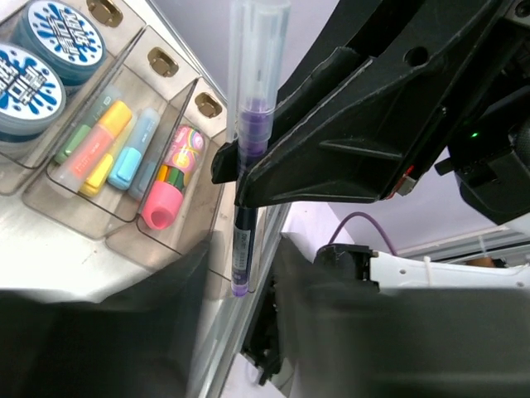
the blue pen at pixel (129, 159) width estimate	2.2 cm
distance between the blue pen at pixel (129, 159) and the white label at pixel (30, 87)	11.8 cm
